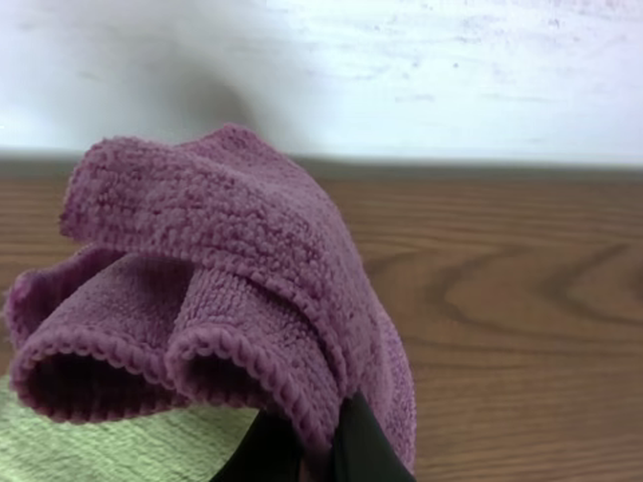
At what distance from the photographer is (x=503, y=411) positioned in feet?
1.066

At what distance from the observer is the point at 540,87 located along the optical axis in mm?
334

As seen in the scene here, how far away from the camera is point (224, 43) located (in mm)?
263

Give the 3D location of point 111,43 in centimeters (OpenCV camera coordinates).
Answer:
(-12.5, -11.8, 25.5)

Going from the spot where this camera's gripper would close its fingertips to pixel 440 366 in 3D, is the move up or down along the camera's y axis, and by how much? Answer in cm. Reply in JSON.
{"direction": "down", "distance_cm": 6.0}

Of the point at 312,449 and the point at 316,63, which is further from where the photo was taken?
the point at 316,63

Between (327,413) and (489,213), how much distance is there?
1.141 ft

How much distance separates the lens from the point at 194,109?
0.313 meters

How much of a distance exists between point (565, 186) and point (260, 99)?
29.6 cm

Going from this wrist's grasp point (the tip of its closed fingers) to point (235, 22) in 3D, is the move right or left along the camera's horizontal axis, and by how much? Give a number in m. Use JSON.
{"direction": "left", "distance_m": 0.047}

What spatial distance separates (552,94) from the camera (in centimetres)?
34.2

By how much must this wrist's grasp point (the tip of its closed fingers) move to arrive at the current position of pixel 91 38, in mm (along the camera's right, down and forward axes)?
(-131, -152, 154)

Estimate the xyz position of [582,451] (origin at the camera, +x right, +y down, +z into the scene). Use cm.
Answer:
(19.6, 15.9, 32.8)

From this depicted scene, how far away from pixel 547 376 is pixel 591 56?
24.0 centimetres

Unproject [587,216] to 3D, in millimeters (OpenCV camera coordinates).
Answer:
(247, -23, 406)

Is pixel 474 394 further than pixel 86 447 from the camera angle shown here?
Yes

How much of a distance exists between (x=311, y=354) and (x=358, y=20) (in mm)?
239

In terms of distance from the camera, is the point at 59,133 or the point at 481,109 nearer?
the point at 59,133

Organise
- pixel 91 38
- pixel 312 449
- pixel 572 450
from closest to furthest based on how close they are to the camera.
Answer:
pixel 312 449 → pixel 91 38 → pixel 572 450

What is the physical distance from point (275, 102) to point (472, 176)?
0.648 feet

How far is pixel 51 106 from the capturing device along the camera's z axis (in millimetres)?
295

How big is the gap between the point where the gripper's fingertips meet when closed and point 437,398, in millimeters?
252

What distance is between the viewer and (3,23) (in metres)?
0.234

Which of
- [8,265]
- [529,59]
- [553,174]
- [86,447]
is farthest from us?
[553,174]

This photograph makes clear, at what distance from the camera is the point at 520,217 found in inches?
15.29

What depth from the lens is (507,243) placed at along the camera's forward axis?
1.234 ft

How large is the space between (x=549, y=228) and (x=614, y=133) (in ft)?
0.363
